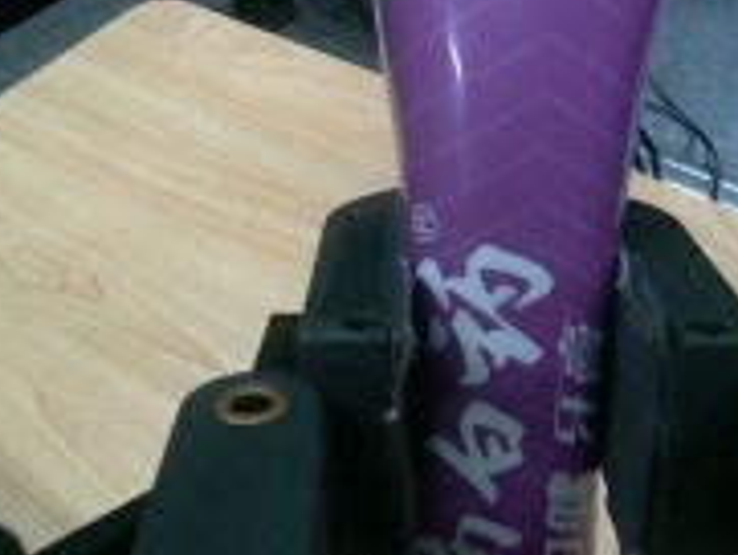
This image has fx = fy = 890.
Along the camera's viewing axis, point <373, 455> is 7.9 centimeters out.
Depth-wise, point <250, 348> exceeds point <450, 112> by 29.8 centimeters.
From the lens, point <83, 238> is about 42.9 centimeters away.
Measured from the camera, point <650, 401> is 7.9 centimeters away.
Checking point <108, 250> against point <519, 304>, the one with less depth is point <519, 304>.
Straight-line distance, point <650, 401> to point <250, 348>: 30.9 centimeters.
